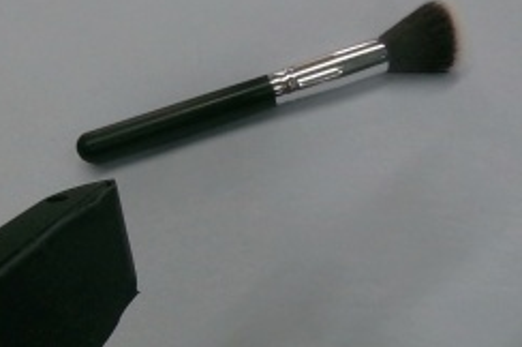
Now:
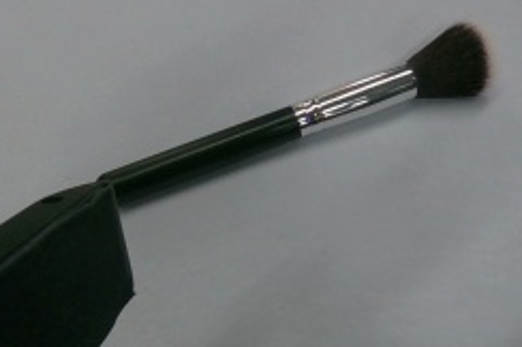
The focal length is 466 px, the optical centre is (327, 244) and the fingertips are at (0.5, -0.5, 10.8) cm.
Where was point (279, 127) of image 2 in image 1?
[254, 94]
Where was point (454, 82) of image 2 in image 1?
[424, 57]
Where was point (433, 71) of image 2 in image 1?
[404, 46]
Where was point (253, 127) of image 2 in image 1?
[229, 94]
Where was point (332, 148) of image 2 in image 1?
[308, 118]
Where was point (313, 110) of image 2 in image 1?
[288, 79]
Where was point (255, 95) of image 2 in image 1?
[233, 65]
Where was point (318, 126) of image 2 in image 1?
[293, 95]
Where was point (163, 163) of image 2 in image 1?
[143, 125]
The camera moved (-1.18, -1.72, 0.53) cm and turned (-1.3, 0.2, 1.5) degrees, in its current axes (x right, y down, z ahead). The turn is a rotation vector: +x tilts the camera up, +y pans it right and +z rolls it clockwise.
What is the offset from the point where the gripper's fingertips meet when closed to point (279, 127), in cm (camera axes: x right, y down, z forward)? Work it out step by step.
In image 1: (254, 94)
Lens distortion: small
Without the rotation = (254, 94) rotated by (1.3, -0.2, -1.5) degrees = (248, 84)
Shift in y = 84 − 127 = -43 px
Pixels from centre = 84 − 244 = -160 px
Depth = (focal length × move down − pixels from centre × move ahead) / shift = (466 × (-1.72) − (-160) × 0.53) / (-43) = (-801.52 − (-84.8)) / (-43) = -716.72 / (-43) = 16.7 cm
Right of the camera = (x − centre x) × depth / focal length = (279 − 327) × 16.7 / 466 = -1.7 cm
Down from the camera = (y − centre y) × depth / focal length = (127 − 244) × 16.7 / 466 = -4.2 cm
Offset = (right, down, depth) − fingertips = (-1.7, -4.2, 16.7) − (0.5, -0.5, 10.8) = (-2.2, -3.7, 5.9) cm
Would closing now pinch that exact spot? no
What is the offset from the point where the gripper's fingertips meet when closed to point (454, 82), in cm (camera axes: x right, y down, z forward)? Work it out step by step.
In image 1: (424, 57)
Lens distortion: small
Without the rotation = (424, 57) rotated by (1.3, -0.2, -1.5) degrees = (418, 42)
Shift in y = 42 − 82 = -40 px
Pixels from centre = 42 − 244 = -202 px
Depth = (focal length × move down − pixels from centre × move ahead) / shift = (466 × (-1.72) − (-202) × 0.53) / (-40) = (-801.52 − (-107.06)) / (-40) = -694.46 / (-40) = 17.4 cm
Right of the camera = (x − centre x) × depth / focal length = (454 − 327) × 17.4 / 466 = 4.7 cm
Down from the camera = (y − centre y) × depth / focal length = (82 − 244) × 17.4 / 466 = -6.0 cm
Offset = (right, down, depth) − fingertips = (4.7, -6.0, 17.4) − (0.5, -0.5, 10.8) = (4.2, -5.5, 6.6) cm
Would closing now pinch that exact spot? no
